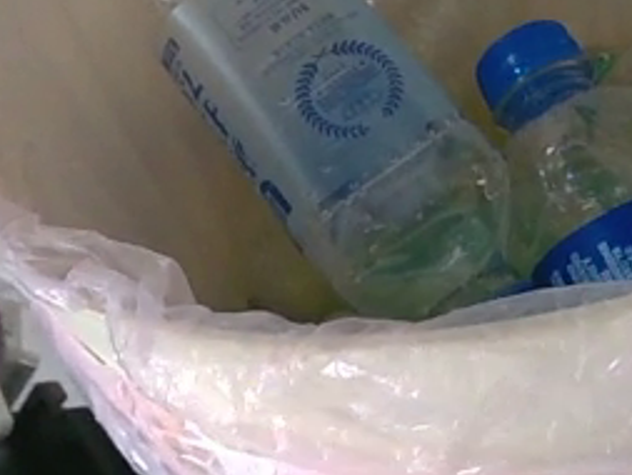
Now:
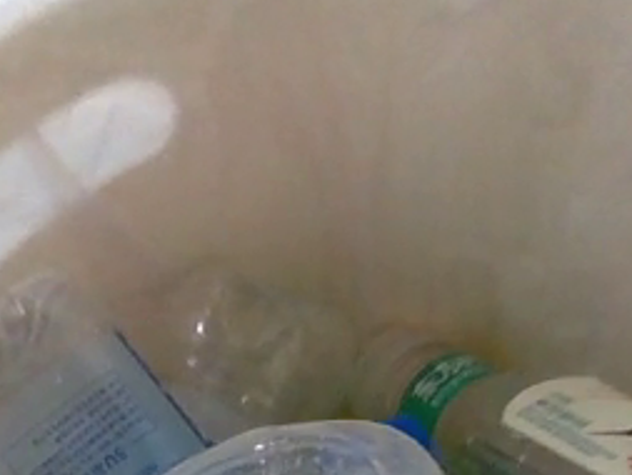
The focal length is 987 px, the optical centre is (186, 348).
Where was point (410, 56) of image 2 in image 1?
out of view
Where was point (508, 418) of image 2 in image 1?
out of view
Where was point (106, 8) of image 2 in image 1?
out of view
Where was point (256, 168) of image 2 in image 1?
out of view
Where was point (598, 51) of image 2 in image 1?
out of view
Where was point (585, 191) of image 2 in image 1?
out of view
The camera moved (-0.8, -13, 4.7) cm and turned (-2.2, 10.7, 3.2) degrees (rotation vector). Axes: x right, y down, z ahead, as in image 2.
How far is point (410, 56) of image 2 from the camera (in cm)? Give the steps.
Same point in image 1: out of view, so can't triangulate
Depth by eye ≈ 24.2 cm
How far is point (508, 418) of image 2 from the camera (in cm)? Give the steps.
Same point in image 1: out of view, so can't triangulate
Depth by eye ≈ 27.2 cm
